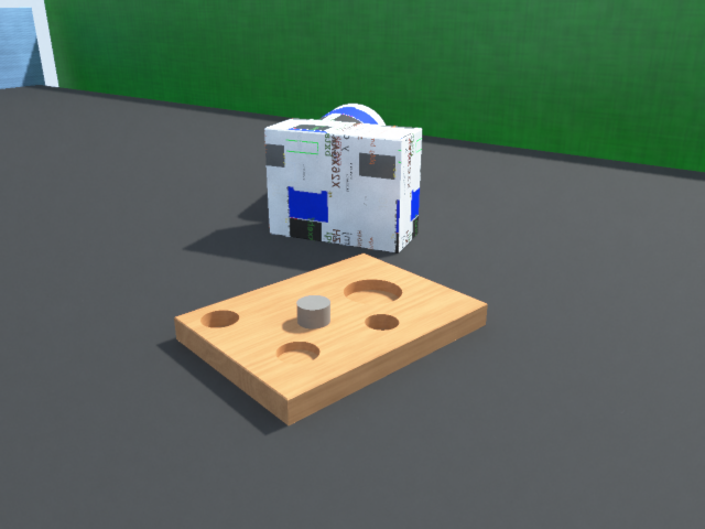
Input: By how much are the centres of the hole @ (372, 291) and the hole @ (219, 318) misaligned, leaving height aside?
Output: 8.1 centimetres
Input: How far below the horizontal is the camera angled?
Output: 23°
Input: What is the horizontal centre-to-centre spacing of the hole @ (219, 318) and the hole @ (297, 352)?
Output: 5.1 centimetres
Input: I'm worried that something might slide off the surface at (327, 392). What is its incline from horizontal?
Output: 90°
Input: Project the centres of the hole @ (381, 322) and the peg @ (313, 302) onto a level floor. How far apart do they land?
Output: 3.3 centimetres
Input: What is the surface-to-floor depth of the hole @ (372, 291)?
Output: 0.6 centimetres
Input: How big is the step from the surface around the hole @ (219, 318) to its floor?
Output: 0.9 centimetres
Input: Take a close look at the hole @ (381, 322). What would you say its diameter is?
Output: 1.7 centimetres
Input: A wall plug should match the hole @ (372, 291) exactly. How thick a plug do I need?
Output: 3.1 centimetres
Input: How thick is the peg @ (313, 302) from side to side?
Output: 1.6 centimetres
